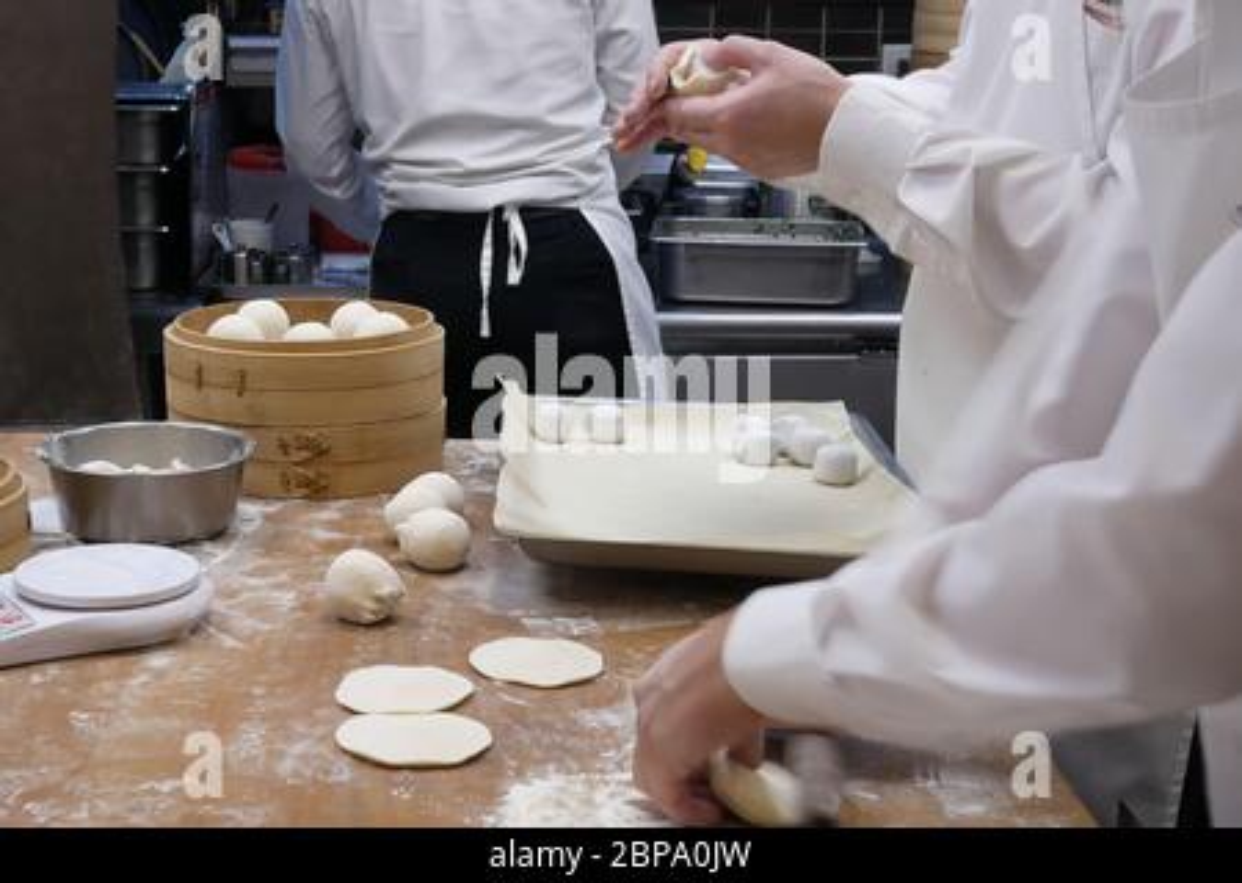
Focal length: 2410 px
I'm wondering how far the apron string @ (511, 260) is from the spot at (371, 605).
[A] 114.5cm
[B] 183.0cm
A
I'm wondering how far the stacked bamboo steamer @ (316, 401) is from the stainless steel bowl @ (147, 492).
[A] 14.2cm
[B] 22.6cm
B
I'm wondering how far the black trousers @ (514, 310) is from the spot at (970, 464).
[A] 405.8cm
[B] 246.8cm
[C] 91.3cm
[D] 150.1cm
D
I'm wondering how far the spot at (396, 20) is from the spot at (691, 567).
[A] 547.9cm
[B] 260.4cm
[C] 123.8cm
C
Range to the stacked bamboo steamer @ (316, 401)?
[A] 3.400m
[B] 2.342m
B
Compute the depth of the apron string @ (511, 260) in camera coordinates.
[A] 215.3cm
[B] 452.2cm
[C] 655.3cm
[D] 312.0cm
D
